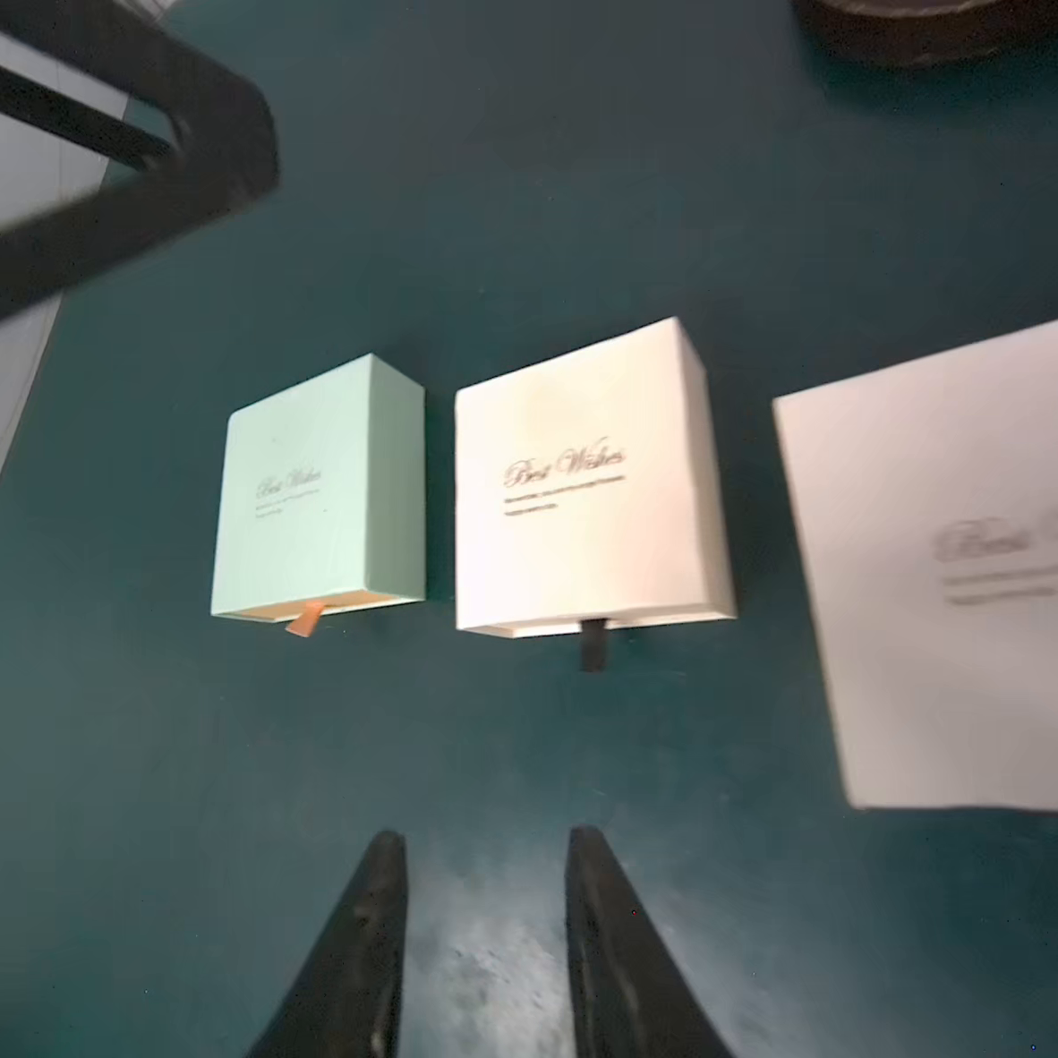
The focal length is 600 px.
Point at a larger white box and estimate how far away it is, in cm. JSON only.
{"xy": [1056, 490], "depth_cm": 12.7}
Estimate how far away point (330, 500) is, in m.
0.242
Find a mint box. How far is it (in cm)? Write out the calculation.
Pixel: (322, 508)
Endpoints: (318, 376), (318, 601)
Apparent size = 601 - 376 = 225 px
Physical size ≈ 9.3 cm
Distance = focal length × physical size / apparent size = 600 × 9.3 / 225 = 24.8 cm
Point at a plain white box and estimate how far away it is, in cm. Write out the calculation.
Pixel: (591, 520)
Endpoints: (572, 353), (596, 617)
Apparent size = √((596 - 572)² + (617 - 353)²) = 265 px
Physical size ≈ 8.1 cm
Distance = focal length × physical size / apparent size = 600 × 8.1 / 265 = 18.3 cm
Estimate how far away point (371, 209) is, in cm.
33.1
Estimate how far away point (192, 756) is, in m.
0.310
